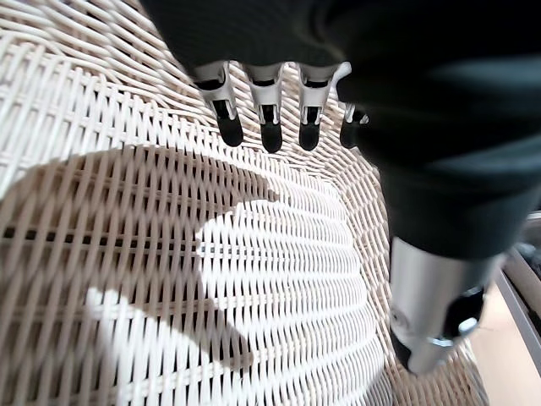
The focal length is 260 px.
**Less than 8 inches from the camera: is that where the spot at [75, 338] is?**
Yes.

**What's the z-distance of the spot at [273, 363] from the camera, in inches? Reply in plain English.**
The spot at [273, 363] sits 5.6 inches from the camera.

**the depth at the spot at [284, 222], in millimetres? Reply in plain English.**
From where the picture was taken, the spot at [284, 222] is about 198 millimetres away.

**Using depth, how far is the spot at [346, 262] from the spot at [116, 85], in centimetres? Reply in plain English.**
Taking depth into account, the spot at [346, 262] and the spot at [116, 85] are 20.6 centimetres apart.

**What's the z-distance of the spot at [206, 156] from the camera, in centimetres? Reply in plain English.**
The distance between the lens and the spot at [206, 156] is 16.9 centimetres.

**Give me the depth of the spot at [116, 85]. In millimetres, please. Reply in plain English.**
Seen from the camera, the spot at [116, 85] lies at a depth of 140 millimetres.

